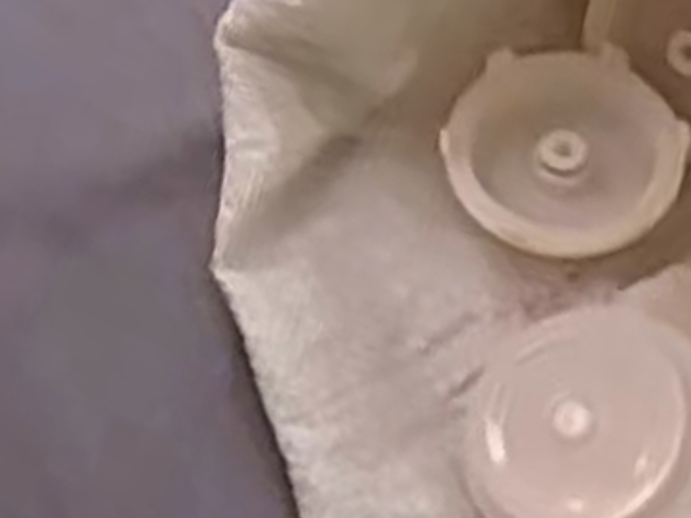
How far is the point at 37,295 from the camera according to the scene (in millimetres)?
388

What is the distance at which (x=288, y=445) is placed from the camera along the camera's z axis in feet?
1.143

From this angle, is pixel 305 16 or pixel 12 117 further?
pixel 12 117

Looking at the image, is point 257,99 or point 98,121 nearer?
point 257,99

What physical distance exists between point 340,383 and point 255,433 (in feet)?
0.088

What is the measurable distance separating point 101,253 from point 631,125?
0.140 meters

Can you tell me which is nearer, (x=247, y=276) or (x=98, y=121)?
(x=247, y=276)

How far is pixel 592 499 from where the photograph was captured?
31.9cm

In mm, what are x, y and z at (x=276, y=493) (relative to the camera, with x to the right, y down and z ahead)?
(-16, 55, 362)

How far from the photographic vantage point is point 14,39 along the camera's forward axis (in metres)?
0.426

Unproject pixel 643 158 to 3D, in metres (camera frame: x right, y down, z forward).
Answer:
(0.075, -0.026, 0.386)

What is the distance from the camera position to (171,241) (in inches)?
15.58

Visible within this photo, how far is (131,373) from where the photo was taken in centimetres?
38.1

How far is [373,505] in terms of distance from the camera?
342 millimetres

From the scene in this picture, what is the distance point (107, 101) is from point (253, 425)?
0.342ft

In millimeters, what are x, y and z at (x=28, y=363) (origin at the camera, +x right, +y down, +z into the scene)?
(-79, 26, 382)

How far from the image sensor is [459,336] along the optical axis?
0.367 meters

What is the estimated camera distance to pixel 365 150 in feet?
1.293

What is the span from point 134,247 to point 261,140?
0.164 feet

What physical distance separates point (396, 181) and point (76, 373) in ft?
0.309

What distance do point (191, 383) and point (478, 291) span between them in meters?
0.074
